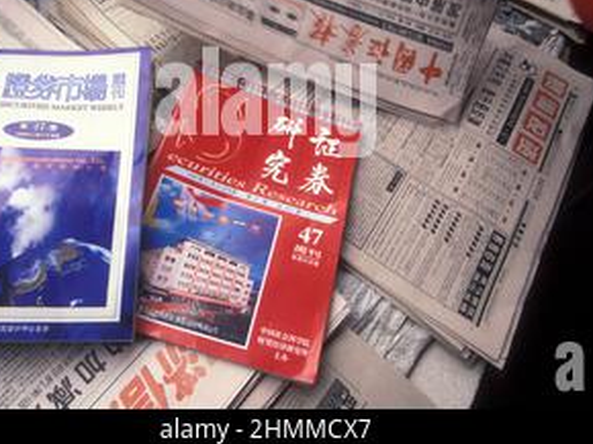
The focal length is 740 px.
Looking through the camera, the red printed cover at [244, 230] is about 65 cm away.
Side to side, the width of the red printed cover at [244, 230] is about 17 cm.
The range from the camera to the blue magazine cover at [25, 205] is 63 cm.
